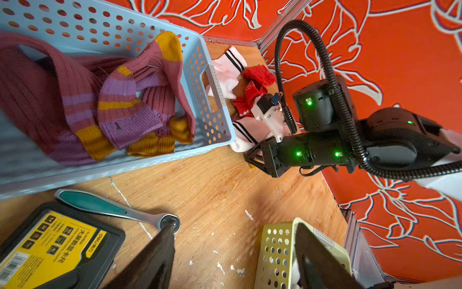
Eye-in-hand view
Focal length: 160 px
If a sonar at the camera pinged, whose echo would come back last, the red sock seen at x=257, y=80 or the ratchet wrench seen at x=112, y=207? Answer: The red sock.
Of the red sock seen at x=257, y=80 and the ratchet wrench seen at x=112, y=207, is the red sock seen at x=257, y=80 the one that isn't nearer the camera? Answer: Yes.
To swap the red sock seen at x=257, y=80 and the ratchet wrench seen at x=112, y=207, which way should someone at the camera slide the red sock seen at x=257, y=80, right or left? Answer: Left.
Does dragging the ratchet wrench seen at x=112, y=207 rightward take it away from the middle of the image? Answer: No.
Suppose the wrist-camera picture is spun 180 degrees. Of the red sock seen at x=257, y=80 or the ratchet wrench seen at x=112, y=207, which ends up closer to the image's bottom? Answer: The red sock.
